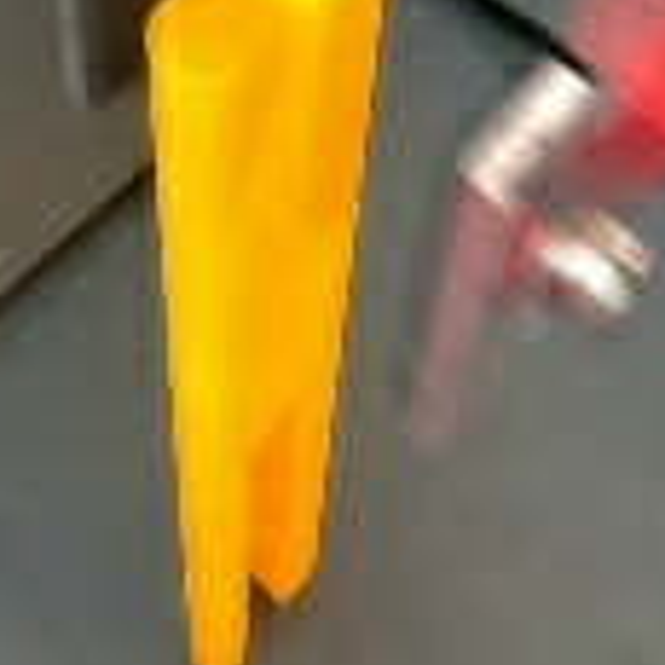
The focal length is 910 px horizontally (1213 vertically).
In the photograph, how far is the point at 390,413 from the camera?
278 millimetres

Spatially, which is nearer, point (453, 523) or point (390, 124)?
point (453, 523)

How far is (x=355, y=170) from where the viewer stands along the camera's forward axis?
0.529 ft

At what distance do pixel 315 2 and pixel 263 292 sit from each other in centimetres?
3.9

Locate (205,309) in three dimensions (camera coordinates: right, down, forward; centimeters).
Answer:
(-2.1, -0.3, 14.5)

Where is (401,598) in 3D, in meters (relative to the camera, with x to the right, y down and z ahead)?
(0.018, 0.055, 0.250)

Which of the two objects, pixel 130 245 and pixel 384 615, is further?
pixel 130 245

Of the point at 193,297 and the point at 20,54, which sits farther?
the point at 20,54

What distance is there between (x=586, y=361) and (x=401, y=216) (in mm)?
70

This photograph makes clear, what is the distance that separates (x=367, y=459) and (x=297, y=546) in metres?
0.047

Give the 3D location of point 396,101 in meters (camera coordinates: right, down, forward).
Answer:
(0.022, -0.064, 0.345)

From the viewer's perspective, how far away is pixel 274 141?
0.136 meters

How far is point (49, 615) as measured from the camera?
237 mm

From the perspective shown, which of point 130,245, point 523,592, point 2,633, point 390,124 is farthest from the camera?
point 390,124

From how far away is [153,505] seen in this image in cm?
25.7

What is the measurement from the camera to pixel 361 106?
0.153m

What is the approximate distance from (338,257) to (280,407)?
26 millimetres

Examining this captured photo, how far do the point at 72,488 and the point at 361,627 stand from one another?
0.088m

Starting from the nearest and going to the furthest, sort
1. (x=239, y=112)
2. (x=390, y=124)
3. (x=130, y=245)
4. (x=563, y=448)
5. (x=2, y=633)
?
(x=239, y=112) → (x=2, y=633) → (x=563, y=448) → (x=130, y=245) → (x=390, y=124)

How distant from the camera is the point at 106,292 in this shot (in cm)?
29.2

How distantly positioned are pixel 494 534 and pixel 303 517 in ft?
0.222

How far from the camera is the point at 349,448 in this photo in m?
0.272

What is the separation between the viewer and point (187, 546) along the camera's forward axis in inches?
7.71
